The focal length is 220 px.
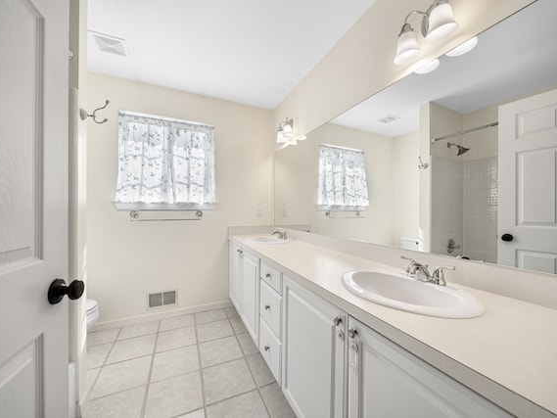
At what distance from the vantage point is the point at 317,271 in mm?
1151

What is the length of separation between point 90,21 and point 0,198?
72.4 inches

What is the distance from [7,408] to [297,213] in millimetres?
2040

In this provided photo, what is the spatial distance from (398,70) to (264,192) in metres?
1.89

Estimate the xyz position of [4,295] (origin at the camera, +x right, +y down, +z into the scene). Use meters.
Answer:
(-0.58, 0.18, 0.48)

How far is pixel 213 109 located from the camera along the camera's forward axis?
256cm

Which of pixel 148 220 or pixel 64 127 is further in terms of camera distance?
pixel 148 220

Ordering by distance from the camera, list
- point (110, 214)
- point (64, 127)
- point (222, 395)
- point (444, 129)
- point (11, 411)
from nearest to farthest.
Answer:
point (11, 411) → point (64, 127) → point (444, 129) → point (222, 395) → point (110, 214)

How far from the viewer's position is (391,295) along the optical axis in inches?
41.6

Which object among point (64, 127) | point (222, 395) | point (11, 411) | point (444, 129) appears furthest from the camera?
point (222, 395)

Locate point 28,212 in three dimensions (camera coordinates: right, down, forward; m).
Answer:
(-0.62, 0.01, 0.57)

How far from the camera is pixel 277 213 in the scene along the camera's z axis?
2735 millimetres

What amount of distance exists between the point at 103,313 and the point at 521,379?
9.30 feet

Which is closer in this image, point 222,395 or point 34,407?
point 34,407

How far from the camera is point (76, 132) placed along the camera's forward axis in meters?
1.11

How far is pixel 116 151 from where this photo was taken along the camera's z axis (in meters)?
2.18

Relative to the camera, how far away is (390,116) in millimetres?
1381

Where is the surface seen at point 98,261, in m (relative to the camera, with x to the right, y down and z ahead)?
(-1.71, 0.50, 2.14)

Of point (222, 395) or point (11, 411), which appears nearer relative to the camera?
point (11, 411)

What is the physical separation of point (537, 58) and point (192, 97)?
2628 mm

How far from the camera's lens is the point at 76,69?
113 cm

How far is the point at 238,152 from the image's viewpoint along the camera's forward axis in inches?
106

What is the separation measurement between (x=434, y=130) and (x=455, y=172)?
10.0 inches
